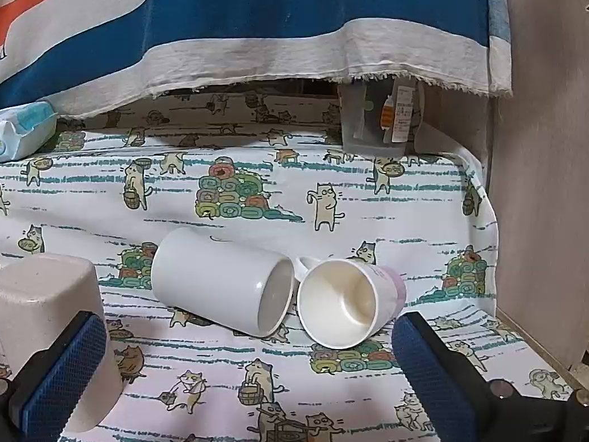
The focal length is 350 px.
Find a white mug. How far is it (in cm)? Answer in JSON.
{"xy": [242, 287], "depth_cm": 27.6}
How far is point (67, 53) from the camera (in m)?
0.363
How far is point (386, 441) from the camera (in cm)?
17.8
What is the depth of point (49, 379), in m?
0.070
